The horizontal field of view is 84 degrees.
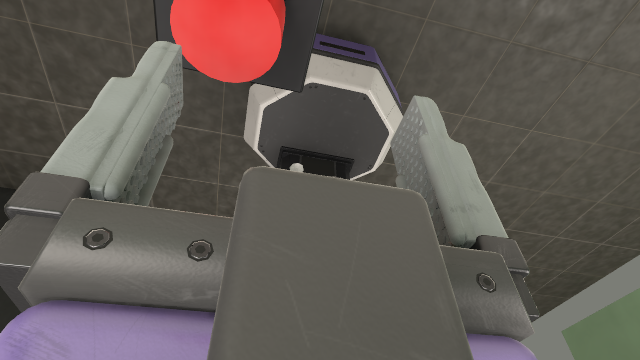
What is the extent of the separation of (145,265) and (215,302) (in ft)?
0.046

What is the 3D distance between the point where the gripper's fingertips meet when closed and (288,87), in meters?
0.080

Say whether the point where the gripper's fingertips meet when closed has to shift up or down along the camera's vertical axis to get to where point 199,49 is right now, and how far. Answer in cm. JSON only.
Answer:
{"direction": "up", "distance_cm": 3.0}

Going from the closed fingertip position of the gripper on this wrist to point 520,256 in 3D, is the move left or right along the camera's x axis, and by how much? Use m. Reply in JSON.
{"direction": "right", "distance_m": 0.065}

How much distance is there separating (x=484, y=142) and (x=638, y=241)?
130.1cm

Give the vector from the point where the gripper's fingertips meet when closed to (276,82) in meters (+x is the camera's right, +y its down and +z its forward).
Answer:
(-0.018, -0.027, 0.073)

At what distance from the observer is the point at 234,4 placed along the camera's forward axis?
0.161 m

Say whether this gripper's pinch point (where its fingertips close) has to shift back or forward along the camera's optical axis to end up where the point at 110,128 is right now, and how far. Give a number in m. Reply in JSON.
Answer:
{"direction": "back", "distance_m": 0.058}

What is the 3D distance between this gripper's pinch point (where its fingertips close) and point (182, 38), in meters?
0.068

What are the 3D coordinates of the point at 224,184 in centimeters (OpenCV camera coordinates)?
(-43.7, 2.1, 163.6)

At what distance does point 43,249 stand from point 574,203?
2.125 meters

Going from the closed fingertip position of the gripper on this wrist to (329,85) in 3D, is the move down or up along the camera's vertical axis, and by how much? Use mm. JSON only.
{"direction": "up", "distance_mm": 229}

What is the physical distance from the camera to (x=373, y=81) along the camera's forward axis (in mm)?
1021

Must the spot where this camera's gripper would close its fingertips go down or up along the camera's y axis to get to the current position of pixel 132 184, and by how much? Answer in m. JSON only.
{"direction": "down", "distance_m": 0.036}

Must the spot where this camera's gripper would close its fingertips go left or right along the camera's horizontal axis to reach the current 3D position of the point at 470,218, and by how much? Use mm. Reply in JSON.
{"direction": "right", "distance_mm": 54}

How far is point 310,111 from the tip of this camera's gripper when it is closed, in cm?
91.9

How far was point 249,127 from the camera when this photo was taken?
1.146 metres

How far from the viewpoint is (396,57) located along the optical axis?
1.203 m

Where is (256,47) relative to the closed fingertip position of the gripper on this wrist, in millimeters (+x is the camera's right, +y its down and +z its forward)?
(-22, -30, 21)

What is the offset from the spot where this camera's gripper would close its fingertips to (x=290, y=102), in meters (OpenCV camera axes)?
(-0.076, -0.189, 0.880)
